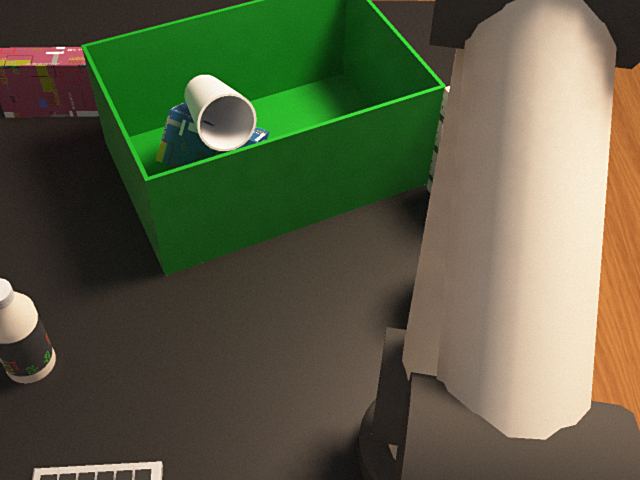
What's the camera's distance to the cup seen at [220, 113], in centimetres?

104.1

What's the depth of the box seen at [45, 83] in this frame, in centimetres?

113.9

From the box seen at [45, 83], how far is the cup seen at [220, 113], in centimetres?

28.2

Of pixel [166, 261] and pixel [507, 189], which has the smaller depth?

pixel [507, 189]

Quick one: depth of pixel [455, 82], in centimetres?

50.9

How much distance separates the camera from pixel [155, 168], in centimetres?

112.1

